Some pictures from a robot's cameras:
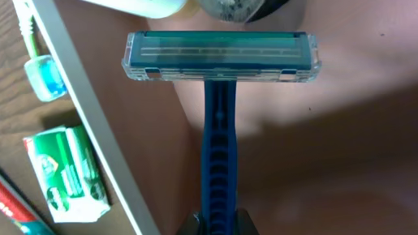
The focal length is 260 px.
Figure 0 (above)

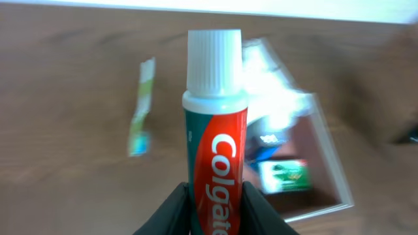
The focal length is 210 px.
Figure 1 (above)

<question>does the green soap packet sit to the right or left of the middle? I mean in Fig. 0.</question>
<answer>Left.</answer>
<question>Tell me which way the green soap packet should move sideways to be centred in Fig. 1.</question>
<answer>Left.</answer>
